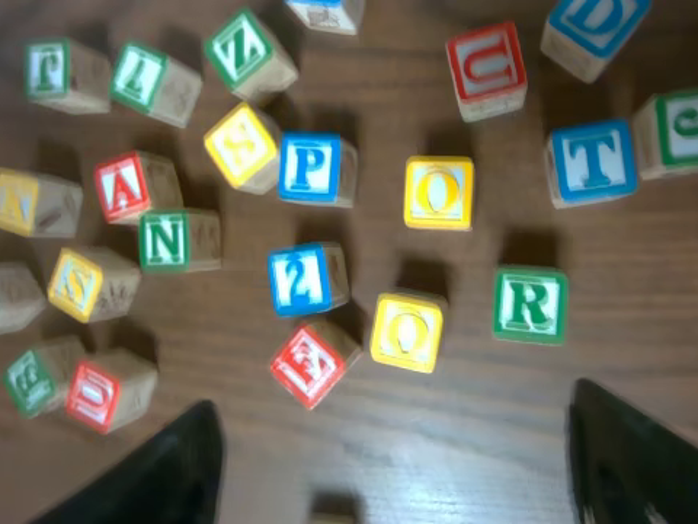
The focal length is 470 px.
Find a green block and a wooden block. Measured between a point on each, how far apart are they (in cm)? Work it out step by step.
Green block: at (530, 296), depth ≈ 20.3 cm
Wooden block: at (484, 56), depth ≈ 20.4 cm
Gap in the image plane ≈ 10.6 cm
Depth gap = 20.4 − 20.3 = 0.1 cm
Straight-line distance = √(gap in the image plane² + depth gap²) = √(10.6² + 0.1²) = 10.6 cm
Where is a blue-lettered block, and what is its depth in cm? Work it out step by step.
Pixel: (592, 159)
Opposite edges: (583, 125), (597, 201)
Span in pixels = √((597 − 583)² + (201 − 125)²) = 77 px
Real span ≈ 3.2 cm
Depth = focal length × real span / span in pixels = 470 × 3.2 / 77 = 19.5 cm
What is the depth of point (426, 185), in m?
0.21
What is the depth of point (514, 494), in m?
0.24
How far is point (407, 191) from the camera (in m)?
0.21
